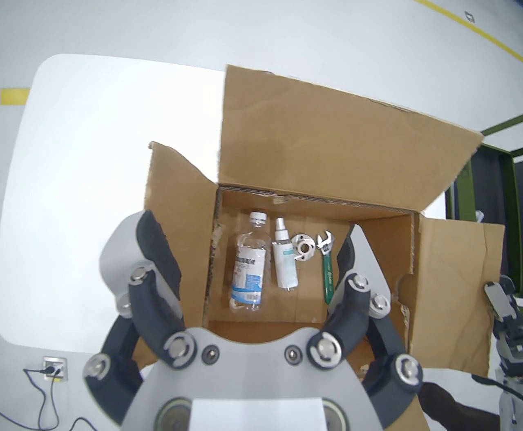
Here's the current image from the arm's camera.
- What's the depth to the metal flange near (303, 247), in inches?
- 16.1 inches.
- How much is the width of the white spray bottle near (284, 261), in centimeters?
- Maybe 4.1 centimeters.
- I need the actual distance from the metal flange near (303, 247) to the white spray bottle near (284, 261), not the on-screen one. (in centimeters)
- The distance is about 6.5 centimeters.
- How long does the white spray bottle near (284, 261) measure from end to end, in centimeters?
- around 13.9 centimeters
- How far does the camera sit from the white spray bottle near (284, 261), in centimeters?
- Depth: 36.8 centimeters.
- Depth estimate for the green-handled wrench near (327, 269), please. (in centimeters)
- It's 40.9 centimeters away.
